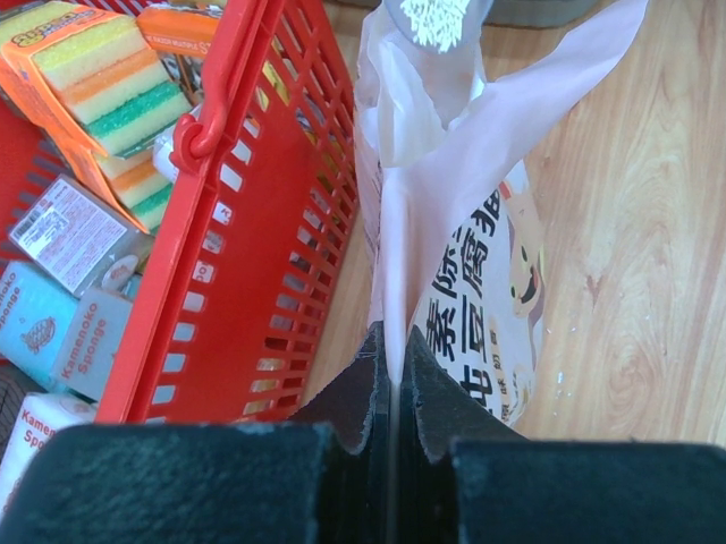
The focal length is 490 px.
Query: The surface at column 338, row 292 — depth? [centimeters] Leave out the unit.
Result: 42.6
Query: Give the depth of the surface at column 702, row 421 relative to the camera. [centimeters] Leave out the unit.
Result: 32.3
Query: What's the as-the-crow-flies distance from the surface at column 289, row 376 to the surface at column 292, row 112? [centimeters] Leave out the unit.
Result: 19.0
Query: Taking depth into account, what's the distance between the surface at column 702, row 421 and the surface at column 484, row 238? [centimeters] Leave out the unit.
Result: 23.6
Query: Distance of the surface at column 289, row 376 from camera < 20 centimeters?
Result: nope
Query: Camera distance of the surface at column 484, row 238? [centimeters] Leave out the unit.
Result: 23.0
Query: How far does the surface at column 129, row 184 lie from the point of view of this shot? [centimeters] Leave out the unit.
Result: 37.2
Query: Is it the surface at column 292, row 112 or the surface at column 252, row 512 that's closer to the camera?
Result: surface at column 252, row 512
